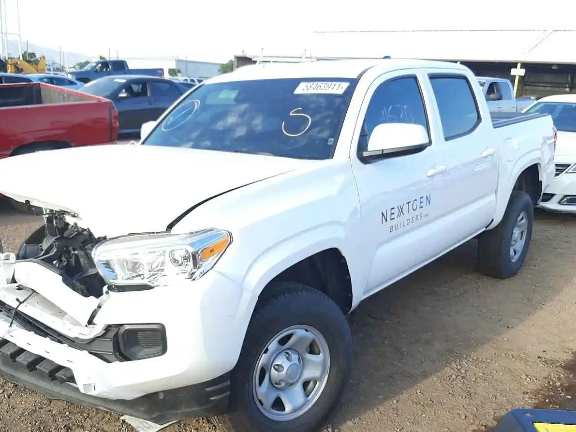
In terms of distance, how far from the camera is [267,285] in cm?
285

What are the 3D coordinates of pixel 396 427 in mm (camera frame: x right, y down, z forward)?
(589, 1152, 3260)

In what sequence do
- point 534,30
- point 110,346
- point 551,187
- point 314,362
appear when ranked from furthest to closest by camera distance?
point 534,30
point 551,187
point 314,362
point 110,346

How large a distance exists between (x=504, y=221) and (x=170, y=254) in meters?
3.78

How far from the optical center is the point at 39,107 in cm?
726

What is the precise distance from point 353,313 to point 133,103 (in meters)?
9.52

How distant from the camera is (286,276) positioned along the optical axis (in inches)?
125

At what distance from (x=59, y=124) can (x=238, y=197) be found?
218 inches

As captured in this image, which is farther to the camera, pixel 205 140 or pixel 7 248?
pixel 7 248

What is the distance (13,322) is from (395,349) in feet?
8.33

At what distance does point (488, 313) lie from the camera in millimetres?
4900

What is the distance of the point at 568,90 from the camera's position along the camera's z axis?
3183 centimetres

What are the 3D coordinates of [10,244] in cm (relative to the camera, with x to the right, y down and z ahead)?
(-290, 29, 609)

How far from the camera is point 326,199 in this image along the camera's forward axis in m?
3.11

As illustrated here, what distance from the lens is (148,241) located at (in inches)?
95.5

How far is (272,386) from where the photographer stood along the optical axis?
286cm

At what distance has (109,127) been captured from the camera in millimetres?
8088

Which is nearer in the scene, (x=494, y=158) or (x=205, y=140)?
(x=205, y=140)

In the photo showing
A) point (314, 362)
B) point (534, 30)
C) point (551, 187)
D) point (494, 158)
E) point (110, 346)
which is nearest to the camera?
point (110, 346)

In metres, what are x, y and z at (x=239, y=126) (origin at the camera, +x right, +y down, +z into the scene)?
(-0.32, -0.57, 3.88)

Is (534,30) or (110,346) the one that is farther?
(534,30)

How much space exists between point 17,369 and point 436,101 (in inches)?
129

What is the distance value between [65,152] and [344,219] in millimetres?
1737
